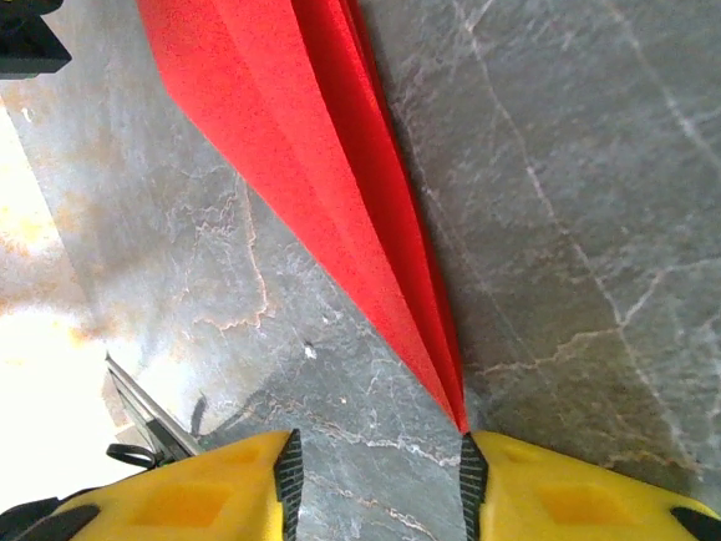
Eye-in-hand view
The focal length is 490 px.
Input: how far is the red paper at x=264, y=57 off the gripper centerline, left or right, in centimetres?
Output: Around 2.3 centimetres to the left.
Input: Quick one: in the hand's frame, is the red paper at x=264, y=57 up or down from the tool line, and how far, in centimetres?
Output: Go 6.9 centimetres up.
